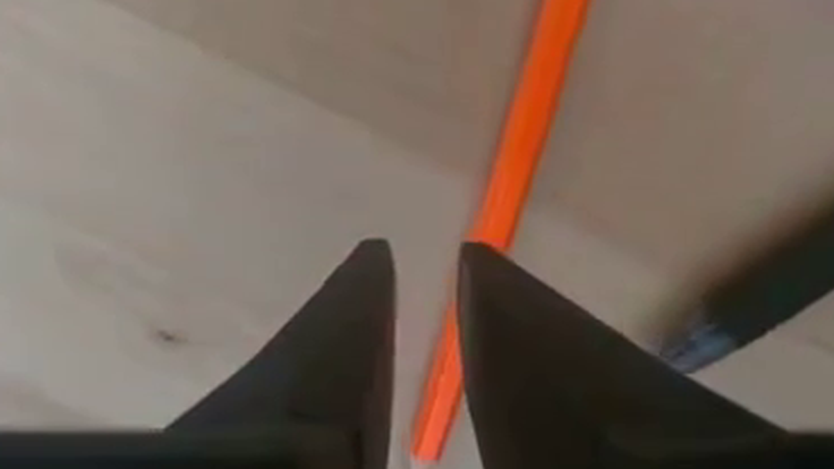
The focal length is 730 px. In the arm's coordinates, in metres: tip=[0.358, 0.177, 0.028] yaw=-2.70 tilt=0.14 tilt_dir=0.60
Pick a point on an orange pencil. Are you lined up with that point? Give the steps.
Orange pencil: at (540, 80)
Where the gripper would land: (446, 158)
Gap right in the picture ≈ 0.017 m
Gap up in the picture ≈ 0.017 m
Picture right, in the arm's axes = (cos(yaw), sin(yaw)) = (cos(-2.70), sin(-2.70)) = (-0.904, -0.427)
Picture up, in the arm's axes = (-sin(yaw), cos(yaw)) = (0.427, -0.904)
Move = gap right × picture right + gap up × picture up = 0.017 × (-0.904, -0.427) + 0.017 × (0.427, -0.904) = (-0.008, -0.023) m
Goal = tip + move = (0.358, 0.177) + (-0.008, -0.023) = (0.350, 0.154) m
Length of the move = √((-0.008)² + (-0.023)²) = 0.024 m
Lined up (within 0.02 m)? 0.024 ≥ 0.02, so no
